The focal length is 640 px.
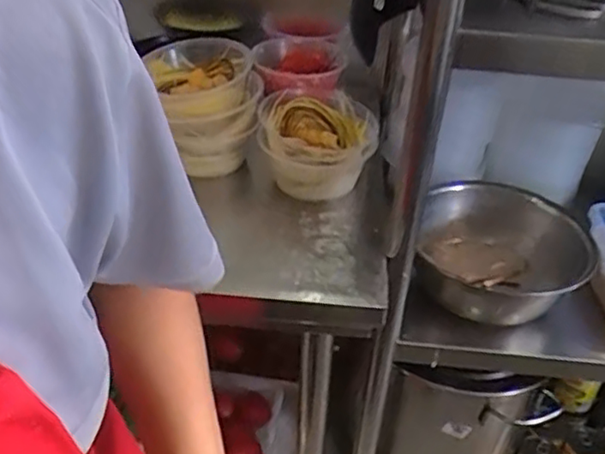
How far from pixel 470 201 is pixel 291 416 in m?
0.570

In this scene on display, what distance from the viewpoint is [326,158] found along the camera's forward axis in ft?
2.790

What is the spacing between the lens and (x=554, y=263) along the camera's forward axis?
3.254ft

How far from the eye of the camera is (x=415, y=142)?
2.476 feet

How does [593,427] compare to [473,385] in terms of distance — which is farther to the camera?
[593,427]

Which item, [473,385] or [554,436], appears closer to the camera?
[473,385]

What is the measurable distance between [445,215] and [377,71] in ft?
1.011

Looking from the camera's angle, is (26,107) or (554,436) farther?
(554,436)

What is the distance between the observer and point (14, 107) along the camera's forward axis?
0.213 meters

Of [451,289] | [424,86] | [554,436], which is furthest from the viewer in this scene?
[554,436]

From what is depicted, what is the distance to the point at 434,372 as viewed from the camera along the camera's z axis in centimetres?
94.2

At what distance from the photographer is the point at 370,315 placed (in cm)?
74.6

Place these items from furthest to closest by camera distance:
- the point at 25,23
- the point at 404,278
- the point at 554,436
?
the point at 554,436 > the point at 404,278 > the point at 25,23

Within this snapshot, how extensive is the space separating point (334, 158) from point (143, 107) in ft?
1.925

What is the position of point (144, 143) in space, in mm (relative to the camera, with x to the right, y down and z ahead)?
(-72, -38, 290)

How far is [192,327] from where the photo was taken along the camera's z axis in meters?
0.434

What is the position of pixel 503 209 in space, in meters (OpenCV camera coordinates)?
(0.331, -0.029, 1.051)

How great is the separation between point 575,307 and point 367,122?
1.372 ft

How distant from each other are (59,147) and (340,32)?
1.152m

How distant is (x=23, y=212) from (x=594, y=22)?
73.1 cm

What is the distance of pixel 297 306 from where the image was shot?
0.755 m

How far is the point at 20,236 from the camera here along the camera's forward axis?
8.79 inches

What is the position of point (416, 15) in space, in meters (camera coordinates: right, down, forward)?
(0.173, -0.320, 0.965)
